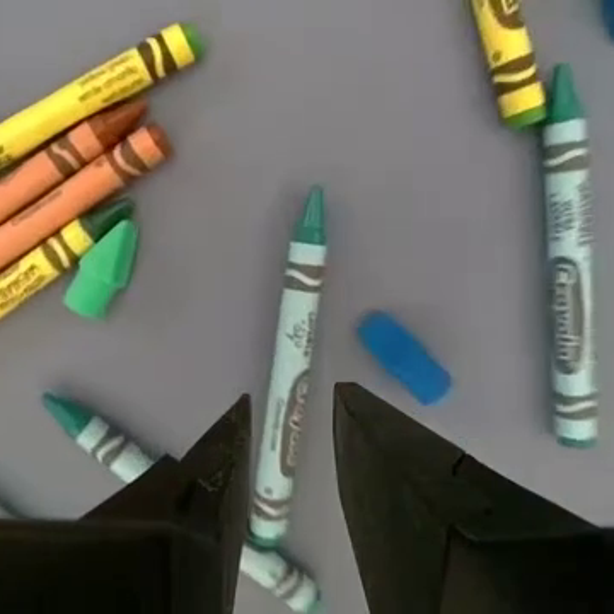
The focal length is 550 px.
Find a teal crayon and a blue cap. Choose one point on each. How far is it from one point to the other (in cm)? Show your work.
Teal crayon: at (98, 437), depth ≈ 14.1 cm
Blue cap: at (398, 350), depth ≈ 13.4 cm
Difference in the image plane ≈ 7.8 cm
Depth difference = 14.1 - 13.4 = 0.7 cm
Total distance = √(difference in the image plane² + depth difference²) = √(7.8² + 0.7²) = 7.8 cm
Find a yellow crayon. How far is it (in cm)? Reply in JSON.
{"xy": [519, 87], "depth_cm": 12.1}
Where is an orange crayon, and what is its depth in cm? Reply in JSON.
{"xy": [98, 133], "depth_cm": 12.5}
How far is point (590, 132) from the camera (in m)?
0.13
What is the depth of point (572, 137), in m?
0.12
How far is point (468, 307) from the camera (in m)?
0.14
